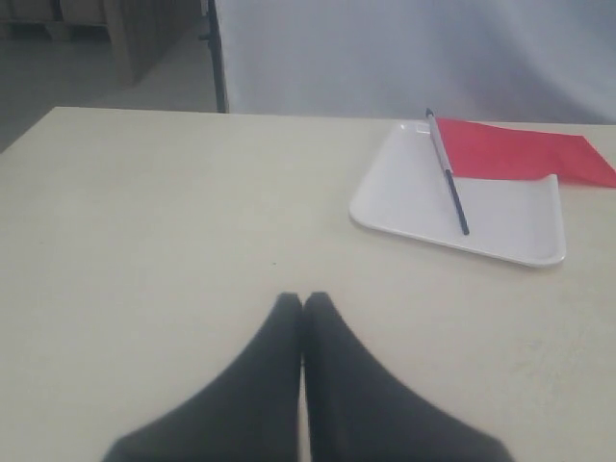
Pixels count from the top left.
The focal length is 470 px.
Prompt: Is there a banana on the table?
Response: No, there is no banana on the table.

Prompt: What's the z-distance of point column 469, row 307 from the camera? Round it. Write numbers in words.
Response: thirty-seven centimetres

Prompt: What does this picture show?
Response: A pale tabletop holds a white tray with a thin pen-like stick lying across it and a red cloth behind it, while dark gripper fingers reach in from the bottom edge.

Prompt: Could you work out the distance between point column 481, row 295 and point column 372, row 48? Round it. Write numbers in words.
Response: sixty centimetres

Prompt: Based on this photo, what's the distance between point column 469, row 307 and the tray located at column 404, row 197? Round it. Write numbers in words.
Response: fifteen centimetres

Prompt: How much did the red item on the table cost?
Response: The photo can't show what it cost, so I can't tell.

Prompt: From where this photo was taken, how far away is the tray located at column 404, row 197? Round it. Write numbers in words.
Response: fifty centimetres

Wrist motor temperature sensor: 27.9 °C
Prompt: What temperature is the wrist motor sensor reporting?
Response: The wrist motor sensor reports 27.9 °C.

